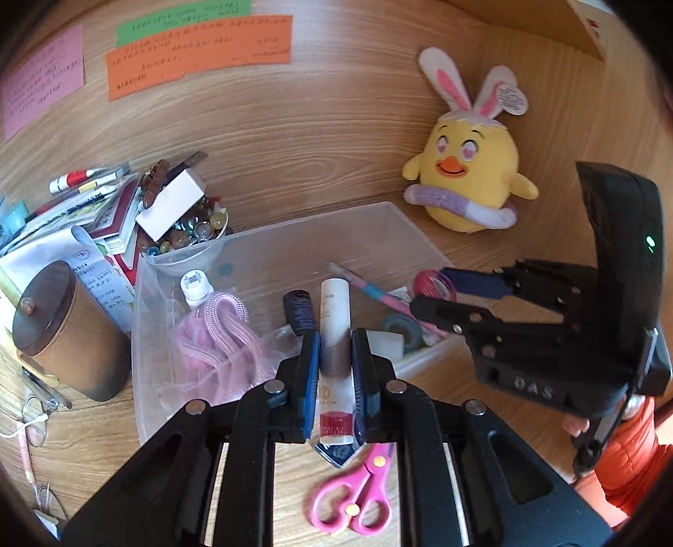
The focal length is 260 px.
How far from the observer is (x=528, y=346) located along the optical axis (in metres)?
0.09

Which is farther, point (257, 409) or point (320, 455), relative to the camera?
point (320, 455)

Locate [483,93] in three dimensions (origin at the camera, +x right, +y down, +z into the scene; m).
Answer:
(0.218, -0.264, 0.267)

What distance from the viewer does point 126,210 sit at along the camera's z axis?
175mm

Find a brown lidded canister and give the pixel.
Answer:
(67,333)

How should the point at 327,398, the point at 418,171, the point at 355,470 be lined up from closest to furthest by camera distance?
1. the point at 327,398
2. the point at 355,470
3. the point at 418,171

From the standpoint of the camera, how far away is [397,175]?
1.323 ft

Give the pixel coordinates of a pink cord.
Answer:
(219,341)

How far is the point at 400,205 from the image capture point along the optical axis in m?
0.40

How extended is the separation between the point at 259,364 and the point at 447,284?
0.14 meters

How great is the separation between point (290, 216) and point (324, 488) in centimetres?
33.4

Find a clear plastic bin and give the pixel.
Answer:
(269,240)

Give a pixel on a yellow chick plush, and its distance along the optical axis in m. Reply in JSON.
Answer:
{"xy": [467, 177], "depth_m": 0.283}

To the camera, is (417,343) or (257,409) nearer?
(257,409)

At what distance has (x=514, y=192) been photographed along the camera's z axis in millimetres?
273

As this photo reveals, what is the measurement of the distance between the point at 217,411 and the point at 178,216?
0.21 metres

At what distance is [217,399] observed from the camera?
12.2cm

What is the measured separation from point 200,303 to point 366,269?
0.598 feet

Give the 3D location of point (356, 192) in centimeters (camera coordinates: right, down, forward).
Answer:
(3.2, -12.6, 39.3)

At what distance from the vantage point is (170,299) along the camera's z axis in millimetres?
220

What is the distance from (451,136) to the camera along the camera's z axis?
0.29 metres
